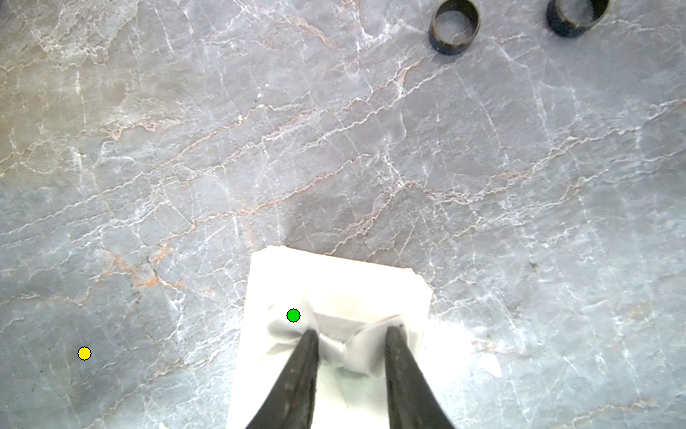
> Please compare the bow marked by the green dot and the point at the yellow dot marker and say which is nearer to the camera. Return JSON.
{"answer": "bow marked by the green dot"}
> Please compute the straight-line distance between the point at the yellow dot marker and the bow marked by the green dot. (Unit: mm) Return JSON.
{"answer_mm": 153}
